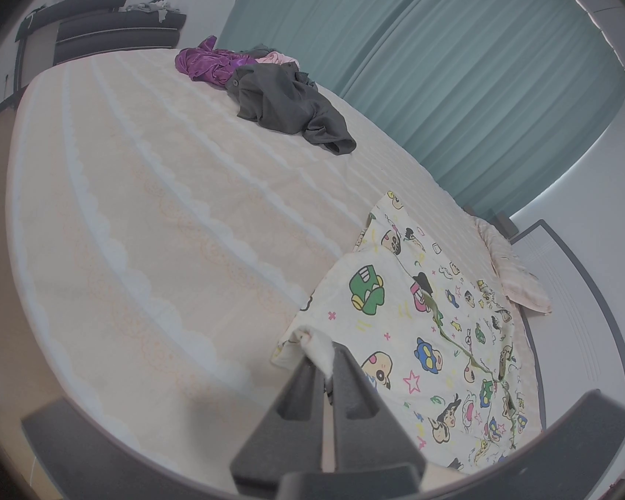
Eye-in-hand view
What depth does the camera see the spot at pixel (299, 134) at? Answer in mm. About 349 mm from the camera.
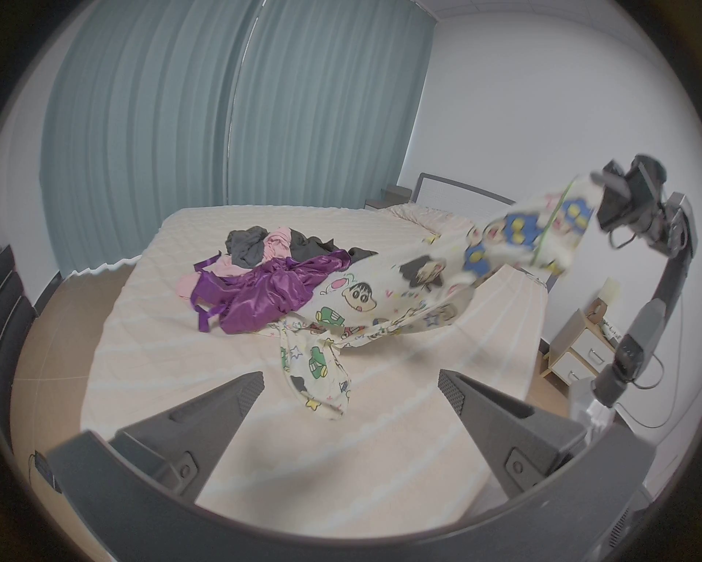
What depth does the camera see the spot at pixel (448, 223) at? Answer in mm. About 1295 mm from the camera.
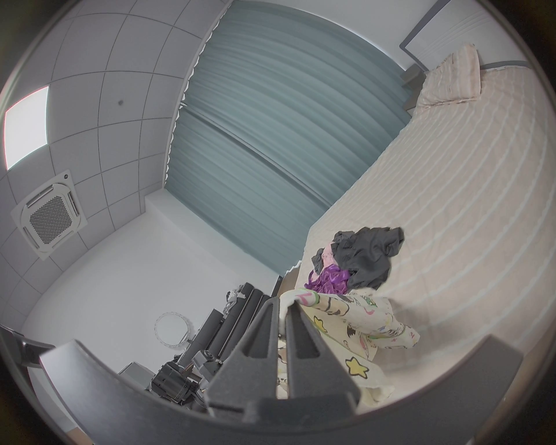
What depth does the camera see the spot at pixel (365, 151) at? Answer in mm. About 1332 mm from the camera.
